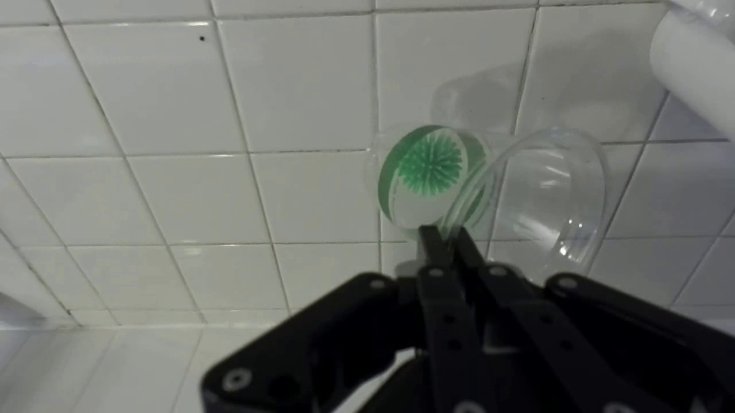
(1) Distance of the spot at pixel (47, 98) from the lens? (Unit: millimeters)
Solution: 337 mm
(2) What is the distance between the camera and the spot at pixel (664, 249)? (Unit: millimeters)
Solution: 435 mm
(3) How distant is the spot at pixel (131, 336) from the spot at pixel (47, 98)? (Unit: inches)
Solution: 13.0 in
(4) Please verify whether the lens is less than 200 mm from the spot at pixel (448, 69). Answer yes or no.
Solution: No
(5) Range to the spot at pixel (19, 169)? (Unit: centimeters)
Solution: 38.4 cm
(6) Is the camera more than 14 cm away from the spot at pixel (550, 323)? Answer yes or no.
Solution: No
